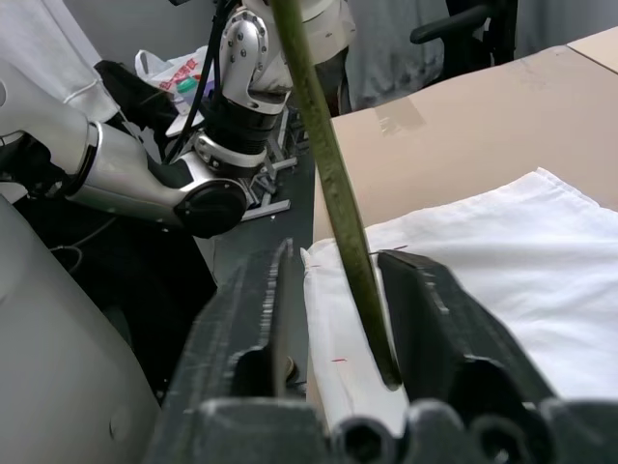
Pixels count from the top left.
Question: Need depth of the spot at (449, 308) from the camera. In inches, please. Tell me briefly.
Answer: Roughly 2.6 inches from the viewpoint.

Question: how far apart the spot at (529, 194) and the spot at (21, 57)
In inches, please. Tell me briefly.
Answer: Around 27.0 inches, point to point.

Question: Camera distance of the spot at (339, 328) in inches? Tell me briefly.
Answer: 12.3 inches from the camera.

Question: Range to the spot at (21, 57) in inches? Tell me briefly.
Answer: It's about 21.6 inches away.

